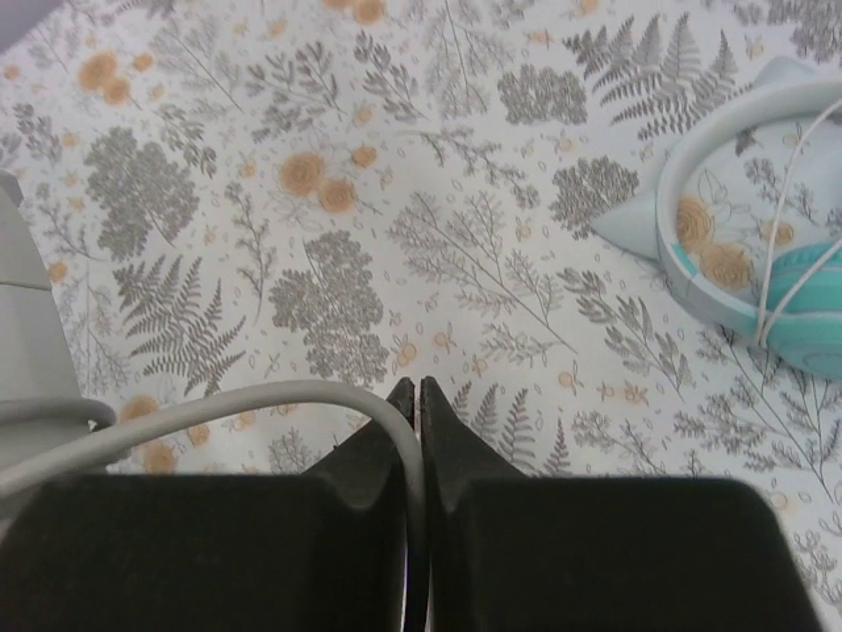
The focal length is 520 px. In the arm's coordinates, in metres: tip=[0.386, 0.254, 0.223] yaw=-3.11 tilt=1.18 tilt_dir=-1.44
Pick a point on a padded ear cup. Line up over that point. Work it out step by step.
Padded ear cup: pixel (805, 335)
Spot straight below the gripper: (494, 439)
Gap right in the image ≈ 0.165 m
Gap up in the image ≈ 0.044 m
Image right, in the arm's axes = (cos(yaw), sin(yaw)) = (cos(-3.11), sin(-3.11)) = (-1.000, -0.032)
Image up, in the arm's axes = (-sin(yaw), cos(yaw)) = (0.032, -1.000)
Move = gap right × image right + gap up × image up = 0.165 × (-1.000, -0.032) + 0.044 × (0.032, -1.000) = (-0.164, -0.049) m
Target = tip + move = (0.386, 0.254) + (-0.164, -0.049) = (0.222, 0.205) m
Length of the move = √((-0.164)² + (-0.049)²) = 0.171 m
Already lined up (within 0.02 m)? 0.171 ≥ 0.02, so no
